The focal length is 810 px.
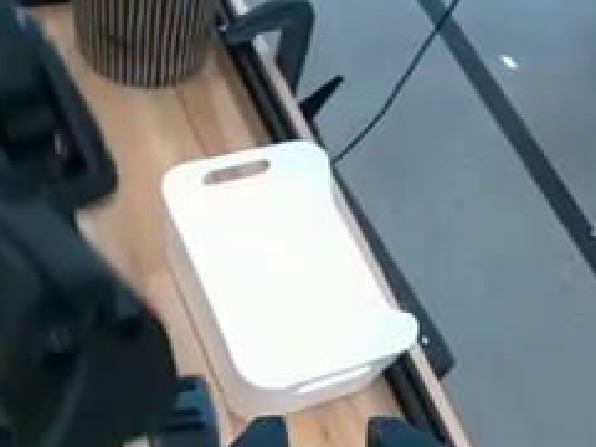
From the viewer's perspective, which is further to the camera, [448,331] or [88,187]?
[448,331]

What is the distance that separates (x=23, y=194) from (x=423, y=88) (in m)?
1.961

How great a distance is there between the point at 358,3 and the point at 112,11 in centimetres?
168.7

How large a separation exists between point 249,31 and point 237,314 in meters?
0.343

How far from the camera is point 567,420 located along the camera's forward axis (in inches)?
64.94

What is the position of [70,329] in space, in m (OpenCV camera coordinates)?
(-0.072, 0.033, 0.249)

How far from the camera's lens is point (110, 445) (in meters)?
0.280

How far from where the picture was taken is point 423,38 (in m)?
2.269

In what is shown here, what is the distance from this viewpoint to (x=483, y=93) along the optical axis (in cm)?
218.6

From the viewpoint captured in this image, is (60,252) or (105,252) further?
(105,252)

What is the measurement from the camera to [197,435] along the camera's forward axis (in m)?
0.355

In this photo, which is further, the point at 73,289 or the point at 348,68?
the point at 348,68

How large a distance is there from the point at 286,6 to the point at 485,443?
1.074 m

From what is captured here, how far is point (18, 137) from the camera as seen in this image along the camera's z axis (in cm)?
28.7

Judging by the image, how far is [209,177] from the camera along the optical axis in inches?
25.03

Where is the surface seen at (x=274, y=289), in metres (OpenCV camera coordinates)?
(-0.018, 0.050, 0.601)

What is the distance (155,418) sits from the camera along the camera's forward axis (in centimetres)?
28.6

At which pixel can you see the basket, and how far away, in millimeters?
(279, 291), 600 millimeters
